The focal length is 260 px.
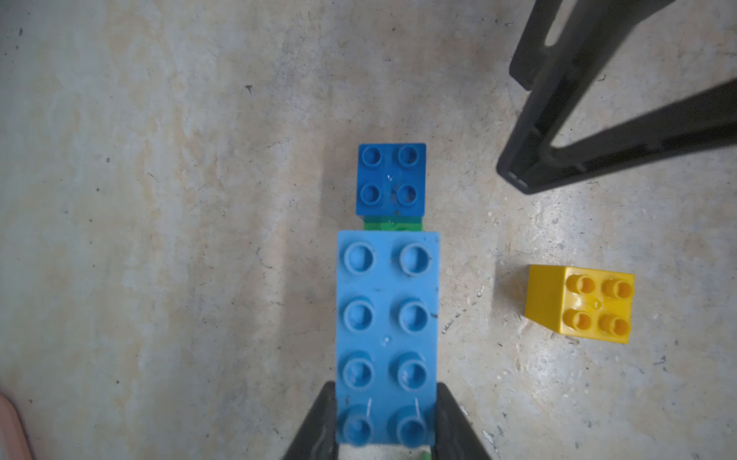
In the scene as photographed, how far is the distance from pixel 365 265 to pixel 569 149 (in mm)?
69

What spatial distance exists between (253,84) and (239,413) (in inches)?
8.54

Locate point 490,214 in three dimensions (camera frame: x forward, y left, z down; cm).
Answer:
(16.3, -7.2, -1.7)

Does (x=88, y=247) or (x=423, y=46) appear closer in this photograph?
(x=423, y=46)

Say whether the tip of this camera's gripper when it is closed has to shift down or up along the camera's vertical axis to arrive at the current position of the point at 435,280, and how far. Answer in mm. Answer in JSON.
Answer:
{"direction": "up", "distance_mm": 40}

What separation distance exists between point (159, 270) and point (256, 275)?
76mm

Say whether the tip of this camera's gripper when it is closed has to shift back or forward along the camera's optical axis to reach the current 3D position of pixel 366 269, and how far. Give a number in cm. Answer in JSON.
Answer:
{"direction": "back", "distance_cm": 2.2}

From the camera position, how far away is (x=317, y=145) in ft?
0.580

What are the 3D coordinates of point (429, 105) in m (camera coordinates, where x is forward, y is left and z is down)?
(0.169, -0.034, -0.085)

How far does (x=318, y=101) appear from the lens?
0.178m

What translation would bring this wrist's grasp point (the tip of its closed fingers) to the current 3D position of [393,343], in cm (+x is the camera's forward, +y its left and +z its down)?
(-2.1, -0.5, -2.3)

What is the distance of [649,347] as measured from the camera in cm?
15.2

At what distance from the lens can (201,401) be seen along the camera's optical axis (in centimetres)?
18.1

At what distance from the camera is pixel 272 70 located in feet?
0.598

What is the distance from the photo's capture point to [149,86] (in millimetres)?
193

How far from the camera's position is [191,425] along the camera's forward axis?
18.2 centimetres

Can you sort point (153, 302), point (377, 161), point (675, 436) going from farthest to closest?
1. point (153, 302)
2. point (675, 436)
3. point (377, 161)

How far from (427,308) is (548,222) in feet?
0.425

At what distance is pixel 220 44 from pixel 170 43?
0.041m

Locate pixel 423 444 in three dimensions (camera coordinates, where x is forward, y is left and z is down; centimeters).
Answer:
(7.3, -1.3, 5.3)

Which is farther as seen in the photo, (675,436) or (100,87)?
(100,87)

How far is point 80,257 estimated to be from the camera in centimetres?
19.5

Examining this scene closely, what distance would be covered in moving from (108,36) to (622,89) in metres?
0.364

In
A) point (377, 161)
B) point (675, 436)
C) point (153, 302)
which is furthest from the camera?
point (153, 302)

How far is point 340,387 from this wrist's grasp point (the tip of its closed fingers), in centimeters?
2.3

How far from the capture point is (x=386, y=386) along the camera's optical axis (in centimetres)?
7.5

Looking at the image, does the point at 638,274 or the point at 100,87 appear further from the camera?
the point at 100,87
